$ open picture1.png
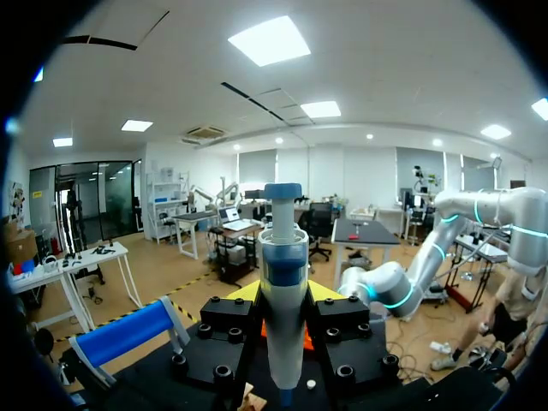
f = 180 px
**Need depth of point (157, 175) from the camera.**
The distance from the camera to point (157, 175) is 3.79 metres.

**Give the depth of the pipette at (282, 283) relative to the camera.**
Looking through the camera, the pipette at (282, 283) is about 0.10 metres away.

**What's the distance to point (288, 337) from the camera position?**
The range from the camera to point (288, 337) is 0.11 metres.

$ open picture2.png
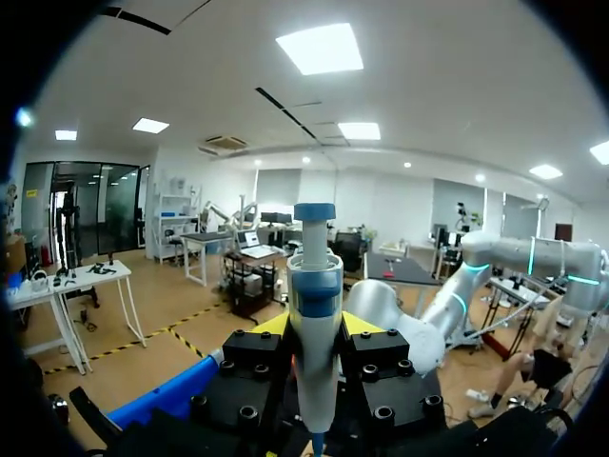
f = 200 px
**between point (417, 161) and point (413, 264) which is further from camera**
Measured from the camera, the farther of point (417, 161) and point (413, 264) is point (417, 161).

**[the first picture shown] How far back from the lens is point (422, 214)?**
The range from the camera to point (422, 214) is 3.56 metres.

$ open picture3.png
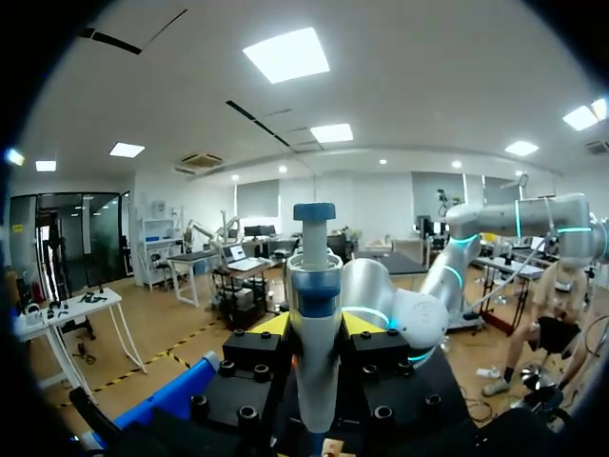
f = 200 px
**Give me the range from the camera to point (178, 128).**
The distance between the lens and point (178, 128) is 2.00 metres.

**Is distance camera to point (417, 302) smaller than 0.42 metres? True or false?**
true

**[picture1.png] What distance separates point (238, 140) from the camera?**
The distance between the camera and point (238, 140) comes out to 4.32 metres.

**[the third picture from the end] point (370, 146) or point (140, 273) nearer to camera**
Point (370, 146) and point (140, 273) differ in depth, and the closer of them is point (140, 273).

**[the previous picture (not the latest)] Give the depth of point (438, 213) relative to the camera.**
As far as I can tell, point (438, 213) is 4.57 metres from the camera.

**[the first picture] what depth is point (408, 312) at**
From where the picture was taken, point (408, 312) is about 0.37 metres away.

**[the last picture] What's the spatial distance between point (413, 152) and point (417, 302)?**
The straight-line distance between point (413, 152) and point (417, 302) is 3.92 metres.

